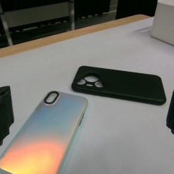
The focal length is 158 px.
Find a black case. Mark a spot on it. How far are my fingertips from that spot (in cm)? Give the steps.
Where the fingertips would meet: at (88, 97), depth ≈ 11.4 cm
Black case: at (119, 84), depth ≈ 29.1 cm
Forward = object depth - fingertip depth = 29.1 - 11.4 = 17.7 cm
Right of the fingertips ≈ 7.1 cm
Down from the fingertips ≈ -1.3 cm
Distance = sqrt(forward^2 + right^2 + down^2) = sqrt(17.7^2 + 7.1^2 + (-1.3)^2) = 19.1 cm
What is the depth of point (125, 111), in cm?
25.5
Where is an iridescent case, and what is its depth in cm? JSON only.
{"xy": [48, 138], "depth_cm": 21.3}
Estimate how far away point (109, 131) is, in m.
0.227
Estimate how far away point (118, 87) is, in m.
0.284
